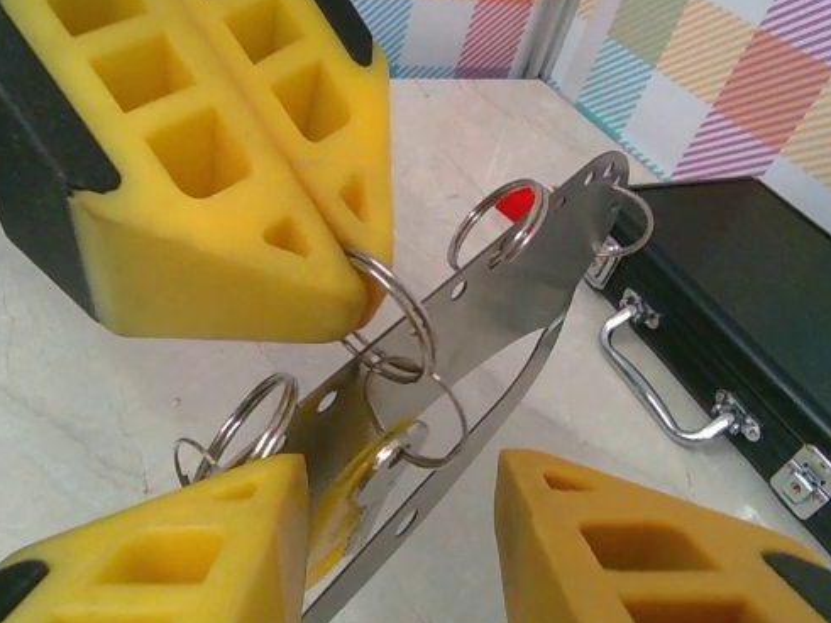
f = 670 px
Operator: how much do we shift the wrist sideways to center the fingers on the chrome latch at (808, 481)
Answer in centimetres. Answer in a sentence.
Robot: With respect to the gripper tips, the lateral displacement of the chrome latch at (808, 481) is 23.1 cm right.
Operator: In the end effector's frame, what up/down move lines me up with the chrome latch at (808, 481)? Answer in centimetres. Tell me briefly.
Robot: It's 21.3 cm down.
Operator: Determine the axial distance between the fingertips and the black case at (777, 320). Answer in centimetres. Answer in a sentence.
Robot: The gripper's remaining advance to be level with the black case at (777, 320) is 29.8 cm.
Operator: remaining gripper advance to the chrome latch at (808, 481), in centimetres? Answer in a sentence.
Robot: Measured along the approach axis, the fingertips are short of the chrome latch at (808, 481) by 20.5 cm.
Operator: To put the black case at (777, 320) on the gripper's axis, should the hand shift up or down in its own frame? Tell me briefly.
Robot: Shift down.
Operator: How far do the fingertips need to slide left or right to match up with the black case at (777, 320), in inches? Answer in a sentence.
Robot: For the fingers to line up with the black case at (777, 320), the hand should shift 9.8 in right.
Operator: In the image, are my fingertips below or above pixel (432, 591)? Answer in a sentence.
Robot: The fingertips appear above pixel (432, 591) in the image.
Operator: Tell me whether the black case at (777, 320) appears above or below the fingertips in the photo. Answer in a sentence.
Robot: In the photo, the black case at (777, 320) is above the fingertips.
